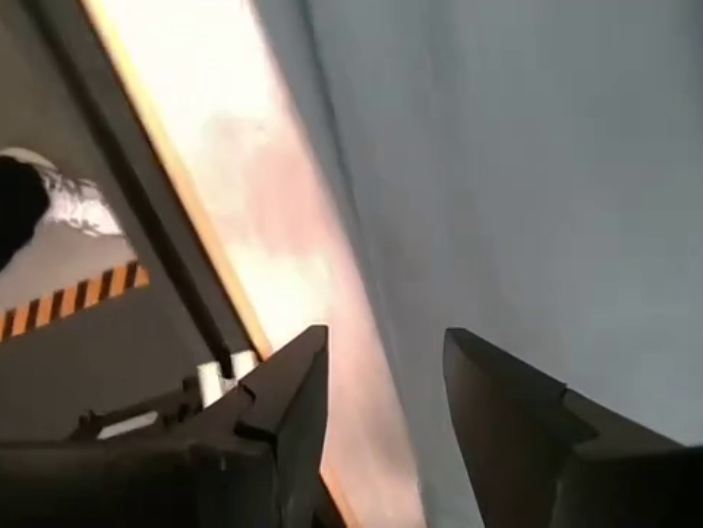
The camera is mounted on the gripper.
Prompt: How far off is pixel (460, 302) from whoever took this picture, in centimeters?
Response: 15.8cm

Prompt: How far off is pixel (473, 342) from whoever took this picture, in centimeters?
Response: 9.6cm

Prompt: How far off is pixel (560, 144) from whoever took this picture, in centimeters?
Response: 14.0cm

